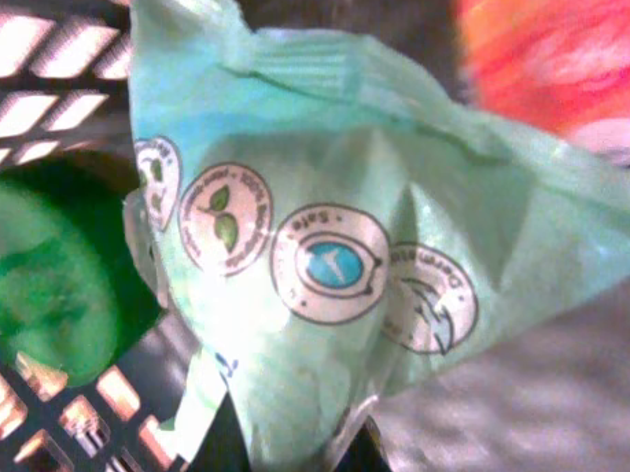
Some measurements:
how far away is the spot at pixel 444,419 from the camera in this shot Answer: 20.1 centimetres
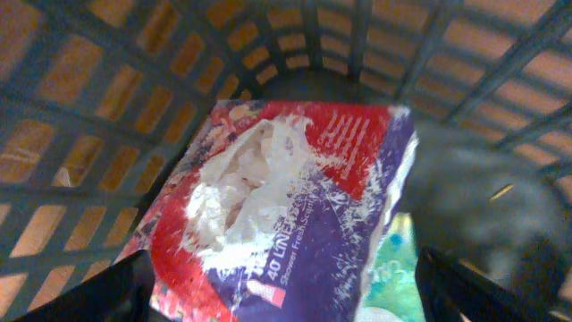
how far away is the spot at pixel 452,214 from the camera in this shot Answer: 20.6 centimetres
